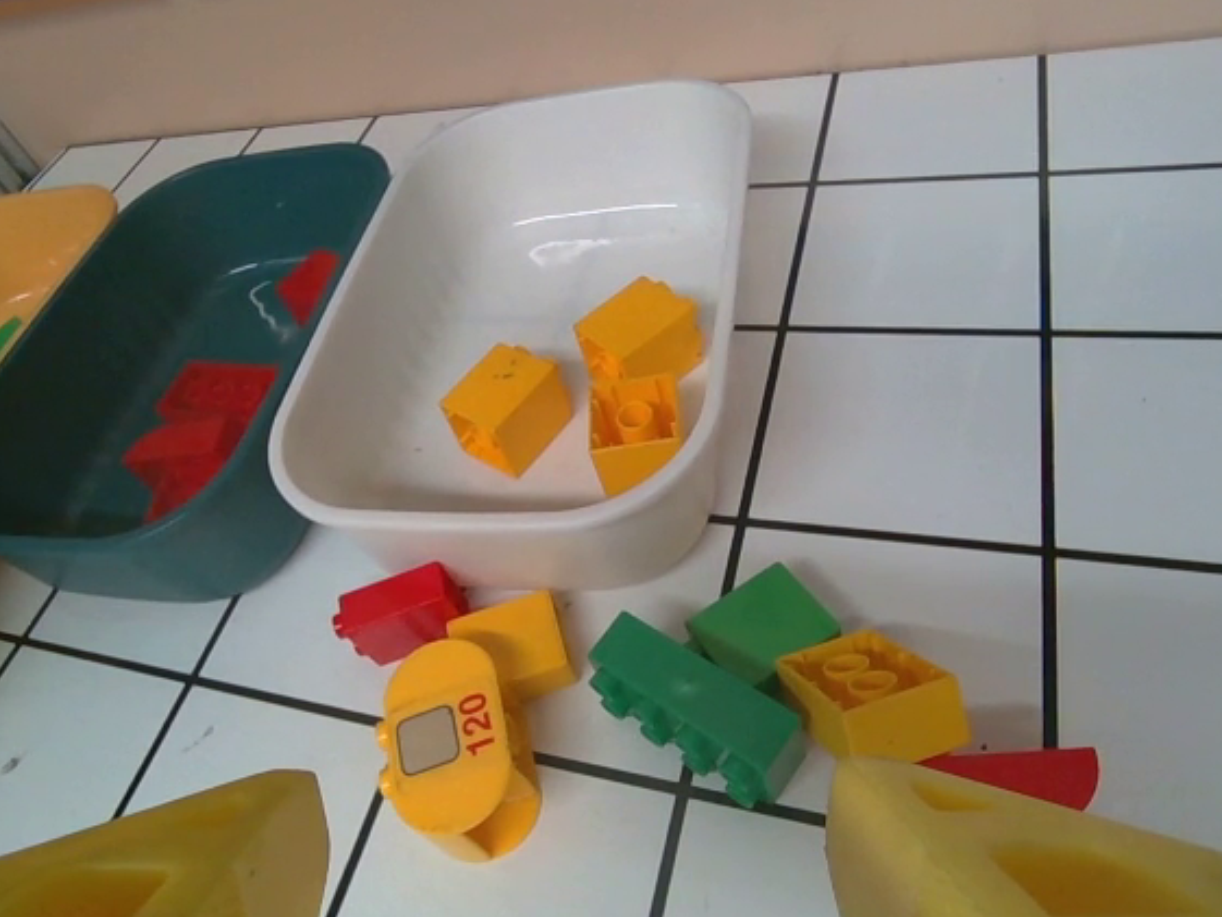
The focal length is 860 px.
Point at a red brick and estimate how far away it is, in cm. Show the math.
Location: (401, 610)
Edge pixels: (342, 638), (461, 591)
Apparent size = √((461 - 342)² + (638 - 591)²) = 128 px
True size ≈ 4.4 cm
Distance from the camera = focal length · true size / apparent size = 860 · 4.4 / 128 = 29.6 cm
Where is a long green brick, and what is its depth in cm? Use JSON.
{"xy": [695, 704], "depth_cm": 24.6}
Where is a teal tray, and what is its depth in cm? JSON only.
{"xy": [118, 541], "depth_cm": 30.1}
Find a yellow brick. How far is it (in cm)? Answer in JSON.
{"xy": [870, 693], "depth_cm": 22.3}
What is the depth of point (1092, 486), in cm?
28.7
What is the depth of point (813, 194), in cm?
41.2
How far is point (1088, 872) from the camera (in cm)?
6.9
